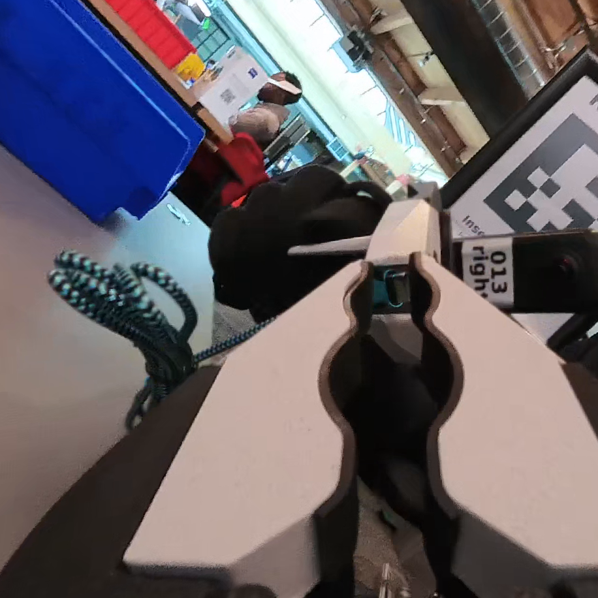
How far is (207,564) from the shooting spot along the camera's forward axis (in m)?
0.065

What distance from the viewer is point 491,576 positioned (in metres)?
0.063

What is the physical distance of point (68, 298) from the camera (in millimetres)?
166

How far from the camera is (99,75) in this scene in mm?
420

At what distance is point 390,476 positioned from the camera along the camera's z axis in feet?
1.272

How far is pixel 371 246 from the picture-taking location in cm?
16.2

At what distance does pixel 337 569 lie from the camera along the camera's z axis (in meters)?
0.075

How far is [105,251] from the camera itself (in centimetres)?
43.7

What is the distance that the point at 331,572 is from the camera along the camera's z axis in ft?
0.246
